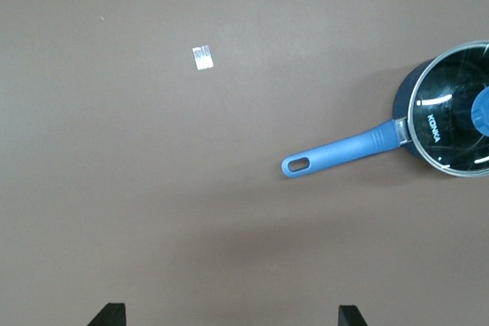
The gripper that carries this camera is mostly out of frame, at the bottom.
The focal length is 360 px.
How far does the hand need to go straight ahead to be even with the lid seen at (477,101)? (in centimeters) approximately 26.3 cm
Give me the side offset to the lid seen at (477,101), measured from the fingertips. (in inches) 10.5 in right
